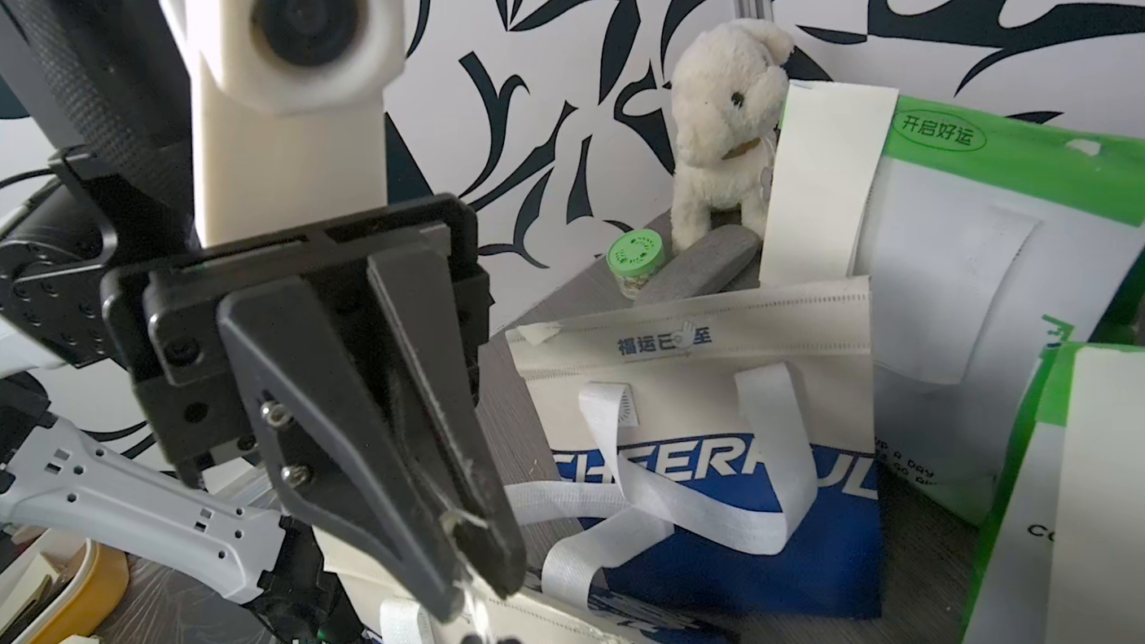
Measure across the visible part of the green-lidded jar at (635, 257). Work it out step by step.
Actual size ≈ 7.1 cm
Endpoints: (617, 279), (657, 233)
Size in pixels = √((657 - 617)² + (279 - 233)²) = 61 px
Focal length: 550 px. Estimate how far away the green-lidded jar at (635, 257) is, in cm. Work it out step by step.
Distance = focal length × actual size / size in pixels = 550 × 7.1 / 61 = 64.0 cm
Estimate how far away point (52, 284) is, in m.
0.23
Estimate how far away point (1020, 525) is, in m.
0.23
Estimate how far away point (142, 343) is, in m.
0.14
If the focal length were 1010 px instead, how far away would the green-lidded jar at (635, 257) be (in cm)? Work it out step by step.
Distance = focal length × actual size / size in pixels = 1010 × 7.1 / 61 = 117.6 cm
